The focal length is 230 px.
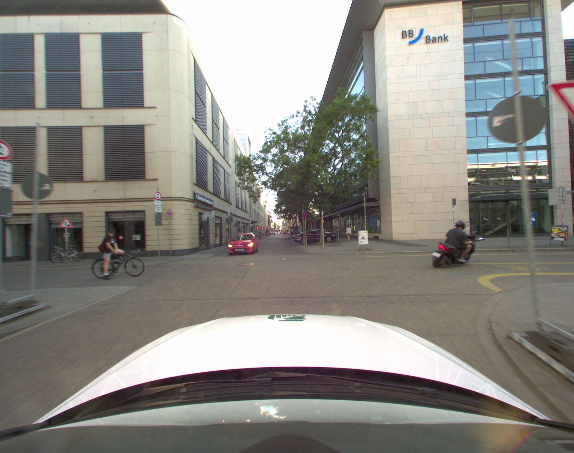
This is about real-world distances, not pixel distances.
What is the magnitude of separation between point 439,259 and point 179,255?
16.0 metres

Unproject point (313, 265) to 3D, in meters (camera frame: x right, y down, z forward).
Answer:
(1.02, 1.52, 8.94)

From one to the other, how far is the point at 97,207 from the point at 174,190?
578 cm

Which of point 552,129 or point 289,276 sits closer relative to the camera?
point 552,129

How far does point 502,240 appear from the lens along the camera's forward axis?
17428 mm

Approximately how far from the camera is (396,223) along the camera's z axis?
68.8 ft

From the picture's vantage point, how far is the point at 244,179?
922 inches

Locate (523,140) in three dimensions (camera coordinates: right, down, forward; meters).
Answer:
(3.15, -1.13, 3.10)

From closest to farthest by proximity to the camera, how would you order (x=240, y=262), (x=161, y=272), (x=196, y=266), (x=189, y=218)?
1. (x=161, y=272)
2. (x=196, y=266)
3. (x=240, y=262)
4. (x=189, y=218)

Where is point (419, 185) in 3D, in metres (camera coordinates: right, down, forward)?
(12.01, -3.68, 20.92)

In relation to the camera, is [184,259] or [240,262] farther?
[184,259]

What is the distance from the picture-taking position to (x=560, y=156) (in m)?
20.3

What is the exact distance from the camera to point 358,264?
909cm

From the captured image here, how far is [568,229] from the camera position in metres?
13.6

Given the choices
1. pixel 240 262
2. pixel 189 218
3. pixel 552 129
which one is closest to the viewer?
pixel 552 129

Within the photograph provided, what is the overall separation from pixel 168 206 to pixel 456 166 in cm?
2436

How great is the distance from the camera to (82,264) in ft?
43.0

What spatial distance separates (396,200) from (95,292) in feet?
70.9

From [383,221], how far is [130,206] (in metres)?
22.0

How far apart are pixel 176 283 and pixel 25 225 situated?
19983 mm

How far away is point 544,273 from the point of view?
6.80 m

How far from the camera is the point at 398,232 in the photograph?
21.0m

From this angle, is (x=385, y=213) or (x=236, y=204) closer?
(x=385, y=213)
